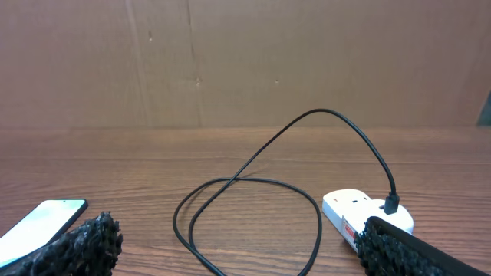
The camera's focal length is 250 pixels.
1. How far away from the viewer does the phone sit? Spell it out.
thirty-four centimetres
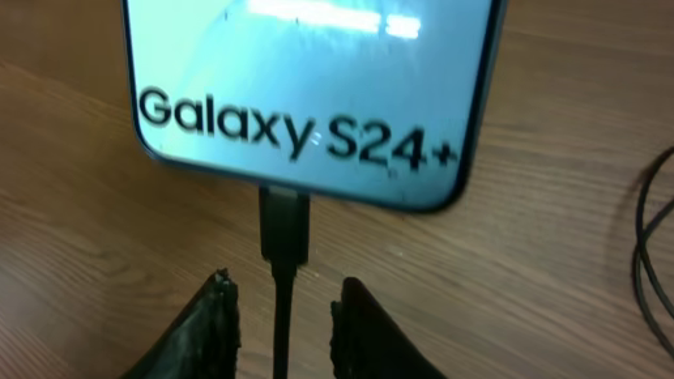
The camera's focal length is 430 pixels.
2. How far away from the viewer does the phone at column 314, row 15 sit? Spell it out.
eight centimetres
